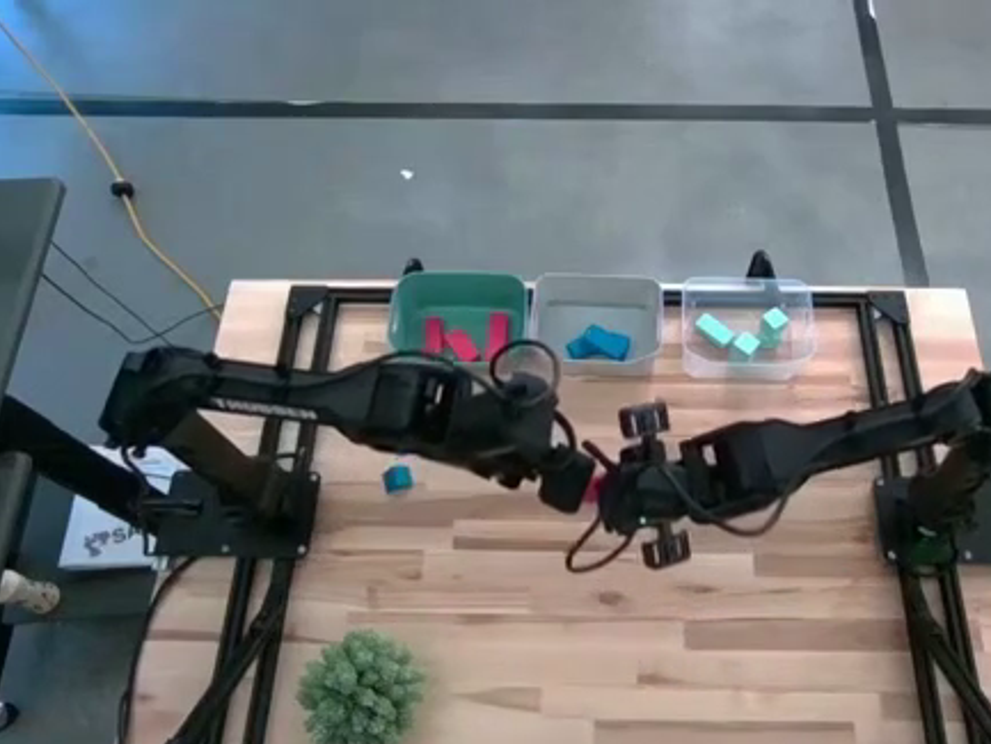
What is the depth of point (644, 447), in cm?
81.2
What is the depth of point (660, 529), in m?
0.812
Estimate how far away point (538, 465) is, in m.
0.746
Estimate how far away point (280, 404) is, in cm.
62.8
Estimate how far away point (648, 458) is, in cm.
80.5
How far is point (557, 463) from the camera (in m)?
0.724
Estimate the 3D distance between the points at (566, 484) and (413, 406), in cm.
16.9
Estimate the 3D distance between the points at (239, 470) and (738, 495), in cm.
57.3
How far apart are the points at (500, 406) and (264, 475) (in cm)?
43.6
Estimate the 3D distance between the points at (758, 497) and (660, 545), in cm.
18.5
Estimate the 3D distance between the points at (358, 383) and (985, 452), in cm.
56.0
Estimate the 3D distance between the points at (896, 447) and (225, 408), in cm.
58.9
